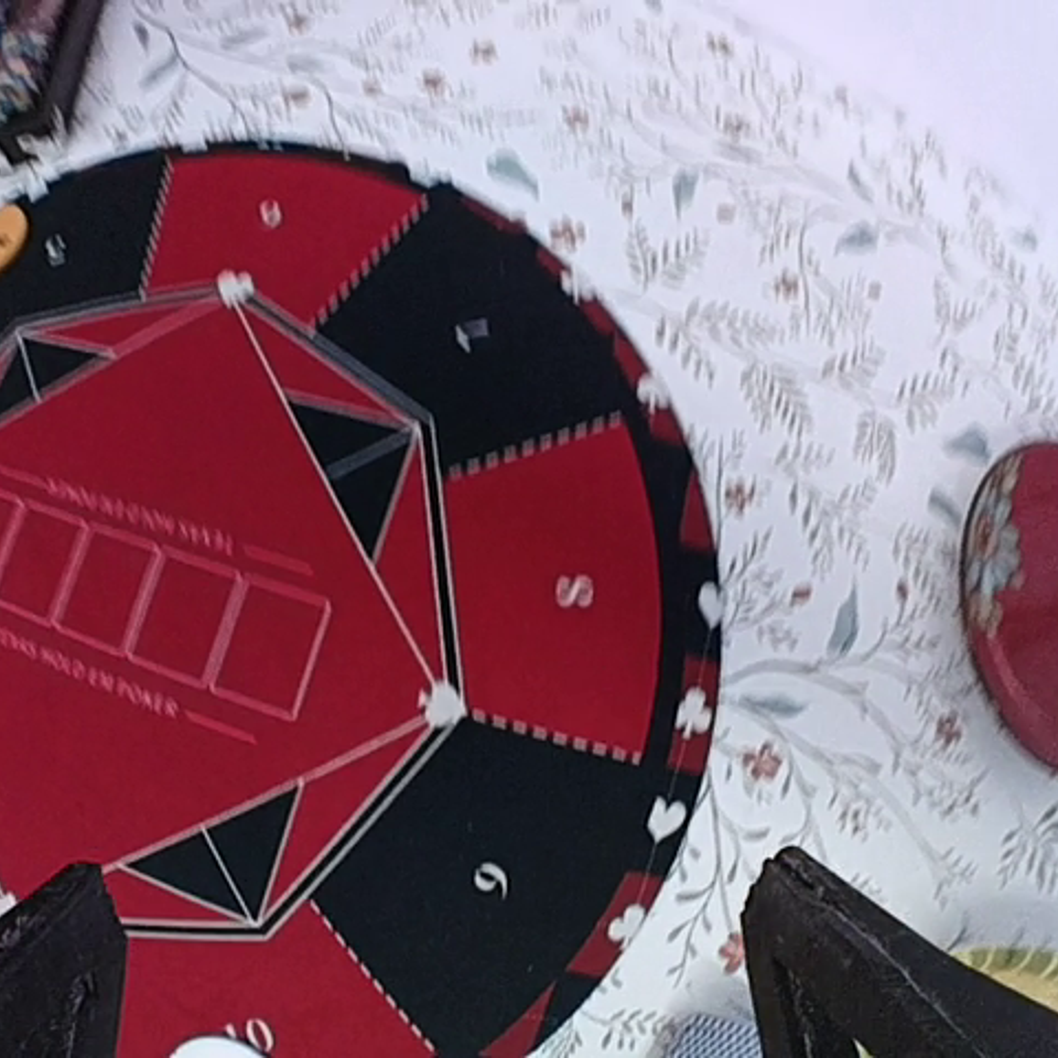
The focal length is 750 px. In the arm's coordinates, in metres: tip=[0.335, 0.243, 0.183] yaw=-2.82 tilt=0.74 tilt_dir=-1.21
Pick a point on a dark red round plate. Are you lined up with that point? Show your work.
Dark red round plate: pixel (1052, 607)
Where the gripper would land, going straight down: (452, 812)
Gap right in the image: about 0.278 m
Gap up in the image: about 0.056 m
Image right, in the arm's axes = (cos(yaw), sin(yaw)) = (cos(-2.82), sin(-2.82)) = (-0.949, -0.316)
Image up, in the arm's axes = (-sin(yaw), cos(yaw)) = (0.316, -0.949)
Move = gap right * image right + gap up * image up = 0.278 * (-0.949, -0.316) + 0.056 * (0.316, -0.949) = (-0.246, -0.141) m
New position = tip + move = (0.335, 0.243) + (-0.246, -0.141) = (0.089, 0.102) m
Distance to move = sqrt((-0.246)^2 + (-0.141)^2) = 0.284 m
Lined up (within 0.02 m)? 0.284 >= 0.02, so no
